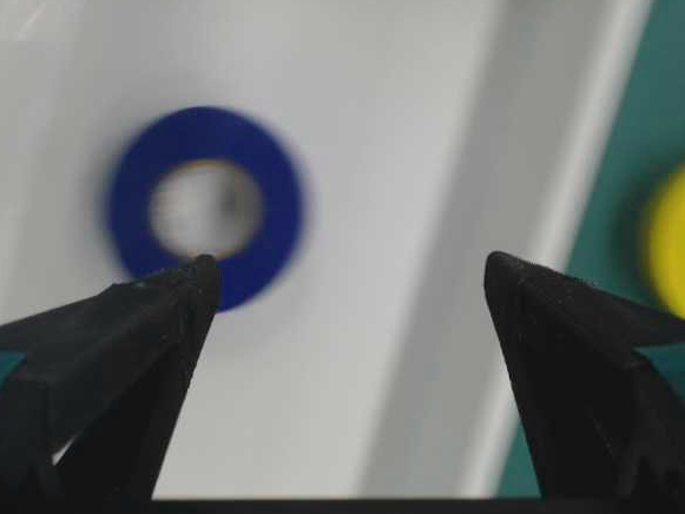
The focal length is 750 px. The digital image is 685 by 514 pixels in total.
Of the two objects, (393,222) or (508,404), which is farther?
(393,222)

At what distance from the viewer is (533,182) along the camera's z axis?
0.264 m

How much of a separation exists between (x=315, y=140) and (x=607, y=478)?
0.633 ft

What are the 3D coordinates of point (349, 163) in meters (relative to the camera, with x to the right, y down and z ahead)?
(0.003, -0.036, 0.290)

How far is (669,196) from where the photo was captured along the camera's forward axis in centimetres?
27.9

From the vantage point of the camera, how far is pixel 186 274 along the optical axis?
5.90 inches

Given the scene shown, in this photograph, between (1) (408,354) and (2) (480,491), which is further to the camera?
(1) (408,354)

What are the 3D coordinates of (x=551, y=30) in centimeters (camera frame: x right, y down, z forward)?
(7.7, -8.4, 27.5)

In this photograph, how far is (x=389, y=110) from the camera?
28.8 centimetres

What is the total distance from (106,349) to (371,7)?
209mm

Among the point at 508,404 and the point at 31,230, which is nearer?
the point at 508,404

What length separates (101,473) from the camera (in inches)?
4.99

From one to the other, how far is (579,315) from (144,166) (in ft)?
0.631

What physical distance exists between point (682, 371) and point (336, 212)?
20.5 cm

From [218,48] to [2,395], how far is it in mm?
218

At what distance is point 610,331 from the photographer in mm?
108

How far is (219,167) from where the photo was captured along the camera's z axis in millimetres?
273

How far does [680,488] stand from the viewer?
3.41 inches

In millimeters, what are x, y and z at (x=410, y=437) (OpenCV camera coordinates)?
(27, 71, 296)

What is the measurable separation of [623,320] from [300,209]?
16.9cm

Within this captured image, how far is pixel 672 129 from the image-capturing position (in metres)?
0.288
